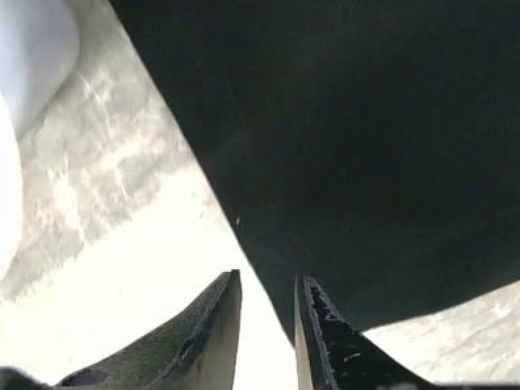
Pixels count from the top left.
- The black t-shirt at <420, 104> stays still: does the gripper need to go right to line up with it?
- yep
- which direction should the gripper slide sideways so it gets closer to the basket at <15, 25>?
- left
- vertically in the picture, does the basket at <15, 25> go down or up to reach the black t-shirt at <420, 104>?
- down
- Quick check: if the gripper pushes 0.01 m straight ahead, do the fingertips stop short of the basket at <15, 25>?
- yep
